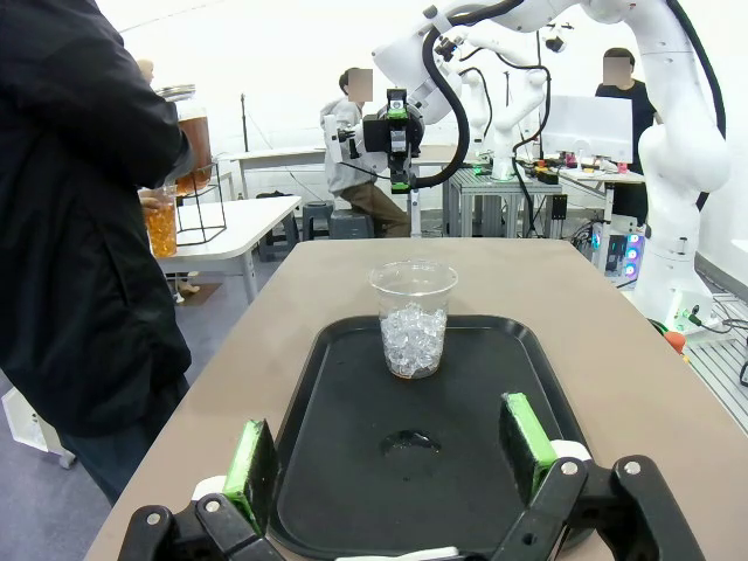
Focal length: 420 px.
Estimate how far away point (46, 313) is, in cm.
34.8
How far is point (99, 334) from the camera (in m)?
0.400
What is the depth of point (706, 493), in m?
0.245
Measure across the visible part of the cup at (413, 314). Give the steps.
Real size ≈ 12.5 cm
Edges: (413, 261), (413, 378)
Apparent size = 378 − 261 = 117 px
